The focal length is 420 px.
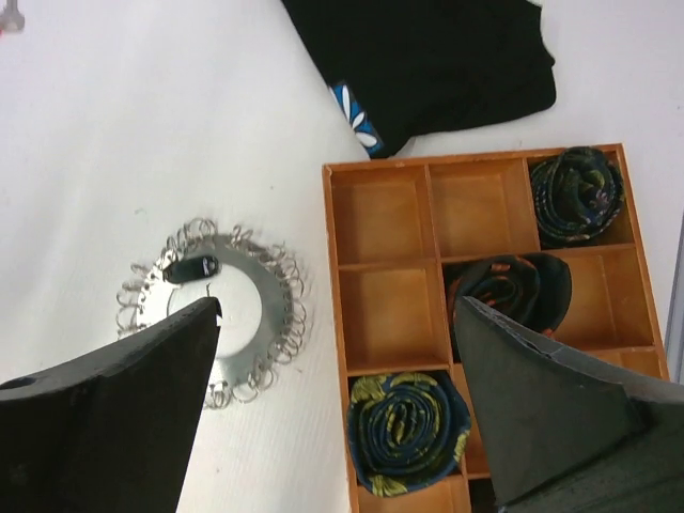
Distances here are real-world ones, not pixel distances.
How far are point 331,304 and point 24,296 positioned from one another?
279mm

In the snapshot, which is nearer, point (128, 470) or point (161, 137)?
point (128, 470)

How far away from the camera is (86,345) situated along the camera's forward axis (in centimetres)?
36.9

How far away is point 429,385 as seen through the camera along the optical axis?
0.32 m

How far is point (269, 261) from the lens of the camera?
383 mm

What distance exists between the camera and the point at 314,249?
1.268 feet

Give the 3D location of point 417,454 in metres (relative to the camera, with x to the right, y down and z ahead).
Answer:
(0.056, 0.146, 0.307)

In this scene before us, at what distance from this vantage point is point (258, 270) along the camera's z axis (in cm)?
38.2

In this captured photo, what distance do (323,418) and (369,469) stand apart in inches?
2.95

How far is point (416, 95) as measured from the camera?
37.6 centimetres

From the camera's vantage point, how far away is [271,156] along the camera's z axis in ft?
1.31

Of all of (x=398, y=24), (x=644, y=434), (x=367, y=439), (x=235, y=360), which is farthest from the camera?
(x=398, y=24)

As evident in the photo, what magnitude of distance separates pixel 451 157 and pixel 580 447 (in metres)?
0.31

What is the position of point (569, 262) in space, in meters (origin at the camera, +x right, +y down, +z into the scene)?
(0.205, 0.004, 0.374)

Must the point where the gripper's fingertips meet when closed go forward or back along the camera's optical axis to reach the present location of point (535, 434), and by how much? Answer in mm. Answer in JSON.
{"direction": "back", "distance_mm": 60}

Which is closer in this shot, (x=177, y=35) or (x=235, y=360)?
(x=235, y=360)

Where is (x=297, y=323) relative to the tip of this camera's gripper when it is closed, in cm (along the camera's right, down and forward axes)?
(-3.8, 4.2, 22.6)

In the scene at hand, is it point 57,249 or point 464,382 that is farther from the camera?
point 57,249

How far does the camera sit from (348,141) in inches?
15.88

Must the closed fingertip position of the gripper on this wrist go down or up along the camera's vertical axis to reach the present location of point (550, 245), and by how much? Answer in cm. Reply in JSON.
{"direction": "up", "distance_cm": 2.7}

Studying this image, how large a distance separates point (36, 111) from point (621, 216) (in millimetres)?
546

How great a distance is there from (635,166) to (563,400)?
0.42 m

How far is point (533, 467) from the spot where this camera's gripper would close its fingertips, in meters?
0.08

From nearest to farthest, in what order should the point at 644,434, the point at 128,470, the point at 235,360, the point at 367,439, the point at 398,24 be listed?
1. the point at 644,434
2. the point at 128,470
3. the point at 367,439
4. the point at 235,360
5. the point at 398,24

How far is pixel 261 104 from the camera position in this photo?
1.336 ft

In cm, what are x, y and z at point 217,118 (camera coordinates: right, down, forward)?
(-12.1, -13.6, 40.4)
